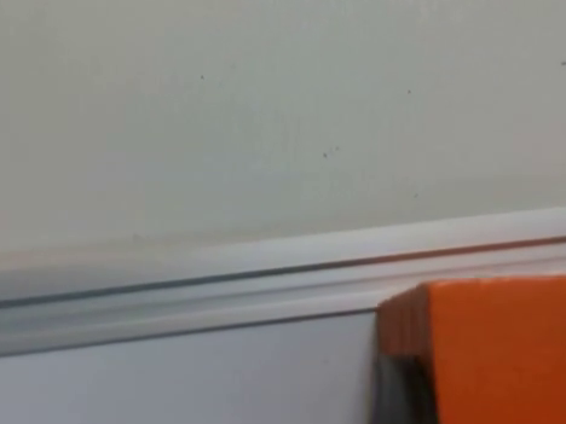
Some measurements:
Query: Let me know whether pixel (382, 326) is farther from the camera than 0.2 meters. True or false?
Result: false
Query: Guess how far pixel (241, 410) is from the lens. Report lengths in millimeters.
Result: Roughly 155 millimeters.
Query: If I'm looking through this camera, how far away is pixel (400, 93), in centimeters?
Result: That's 16.9 centimeters.
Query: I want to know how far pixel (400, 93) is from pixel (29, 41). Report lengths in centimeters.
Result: Estimated: 8.5 centimeters.
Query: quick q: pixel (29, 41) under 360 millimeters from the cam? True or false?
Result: true
